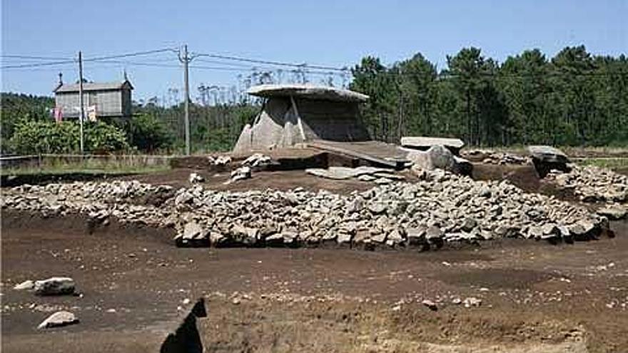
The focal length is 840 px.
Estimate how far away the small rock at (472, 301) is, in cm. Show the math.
Opposite edges: (462, 302), (482, 300)
Physical size ~ 24.0 cm
Size in pixels = sqrt((482 - 462)**2 + (302 - 300)**2) = 20 px
Depth = focal length * physical size / size in pixels = 840 * 24.0 / 20 = 1008.0 cm
